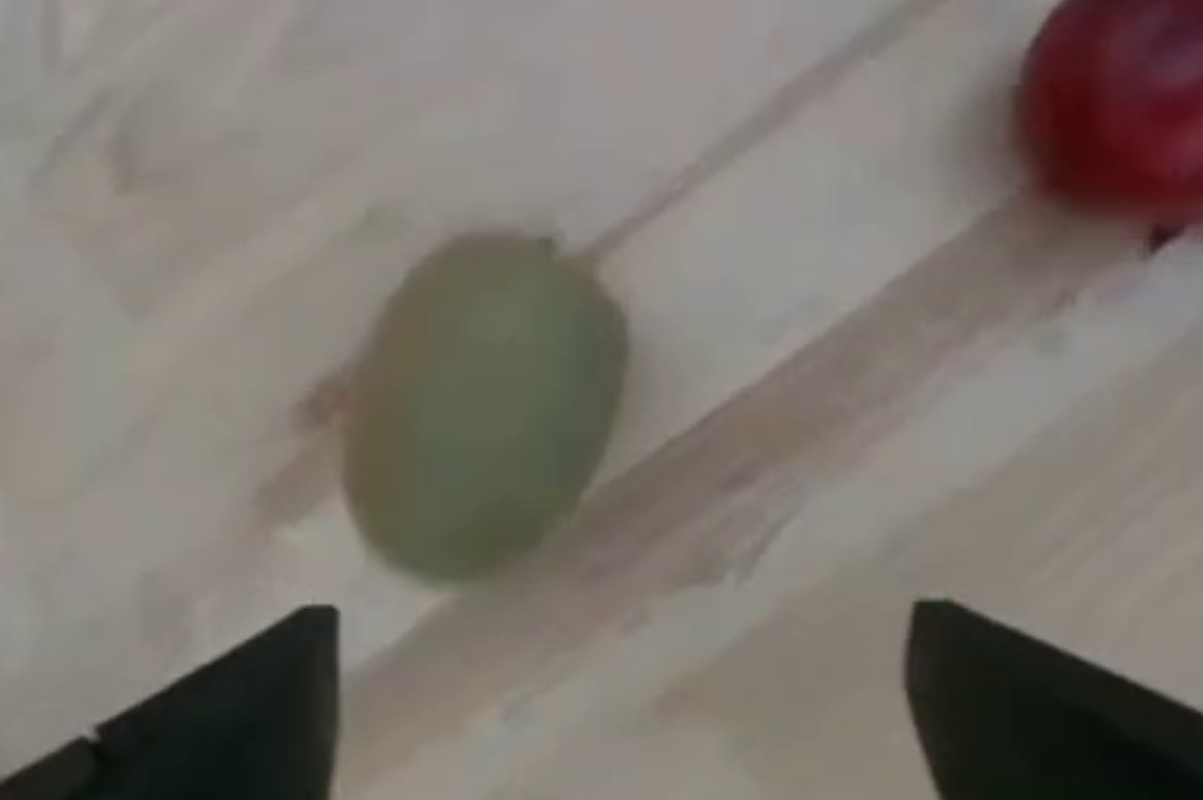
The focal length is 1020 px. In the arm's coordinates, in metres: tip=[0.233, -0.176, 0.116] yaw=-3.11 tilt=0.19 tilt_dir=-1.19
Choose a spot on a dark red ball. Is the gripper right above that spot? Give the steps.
Dark red ball: at (1163, 74)
Where the gripper would land: (609, 467)
Error right in the picture ≈ 0.098 m
Error up in the picture ≈ 0.074 m
Picture right, in the arm's axes = (cos(yaw), sin(yaw)) = (cos(-3.11), sin(-3.11)) = (-1.000, -0.032)
Picture up, in the arm's axes = (-sin(yaw), cos(yaw)) = (0.032, -1.000)
Move = error right · picture right + error up · picture up = 0.098 · (-1.000, -0.032) + 0.074 · (0.032, -1.000) = (-0.096, -0.077) m
Target = tip + move = (0.233, -0.176) + (-0.096, -0.077) = (0.137, -0.253) m
Distance to move = √((-0.096)² + (-0.077)²) = 0.123 m
Lined up (within 0.02 m)? 0.123 ≥ 0.02, so no
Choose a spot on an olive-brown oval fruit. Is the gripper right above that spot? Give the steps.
Olive-brown oval fruit: at (486, 398)
Where the gripper would land: (609, 467)
Error right in the picture ≈ -0.024 m
Error up in the picture ≈ 0.016 m
Picture right, in the arm's axes = (cos(yaw), sin(yaw)) = (cos(-3.11), sin(-3.11)) = (-1.000, -0.032)
Picture up, in the arm's axes = (-sin(yaw), cos(yaw)) = (0.032, -1.000)
Move = error right · picture right + error up · picture up = -0.024 · (-1.000, -0.032) + 0.016 · (0.032, -1.000) = (0.025, -0.015) m
Target = tip + move = (0.233, -0.176) + (0.025, -0.015) = (0.258, -0.191) m
Distance to move = √(0.025² + (-0.015)²) = 0.029 m
Lined up (within 0.02 m)? 0.029 ≥ 0.02, so no
